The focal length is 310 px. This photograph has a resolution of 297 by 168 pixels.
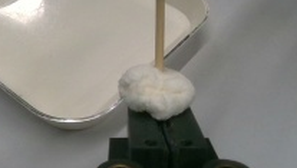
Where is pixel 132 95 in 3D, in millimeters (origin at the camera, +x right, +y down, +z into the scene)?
(-5, 4, 97)

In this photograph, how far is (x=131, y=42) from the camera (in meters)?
0.213

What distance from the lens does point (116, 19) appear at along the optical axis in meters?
0.227

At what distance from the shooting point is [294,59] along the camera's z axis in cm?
22.9

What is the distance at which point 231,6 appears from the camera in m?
0.262

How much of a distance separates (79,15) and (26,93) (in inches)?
3.08

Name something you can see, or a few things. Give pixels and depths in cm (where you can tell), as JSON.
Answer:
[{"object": "cotton wad", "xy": [157, 89], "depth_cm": 9.7}, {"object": "thin wooden stick", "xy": [161, 21]}]

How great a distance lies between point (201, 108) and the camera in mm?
187

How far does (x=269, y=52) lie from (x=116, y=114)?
12.4 cm

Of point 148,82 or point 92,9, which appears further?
point 92,9

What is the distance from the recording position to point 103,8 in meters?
0.233

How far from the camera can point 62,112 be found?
0.551 ft

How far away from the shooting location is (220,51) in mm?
224

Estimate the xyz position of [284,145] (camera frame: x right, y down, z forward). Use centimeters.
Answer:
(7.6, 3.5, 17.9)

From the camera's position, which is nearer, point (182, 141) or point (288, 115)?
point (182, 141)

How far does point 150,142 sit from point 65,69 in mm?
120

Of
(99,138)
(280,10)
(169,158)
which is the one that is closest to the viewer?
(169,158)

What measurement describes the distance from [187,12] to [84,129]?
124 millimetres
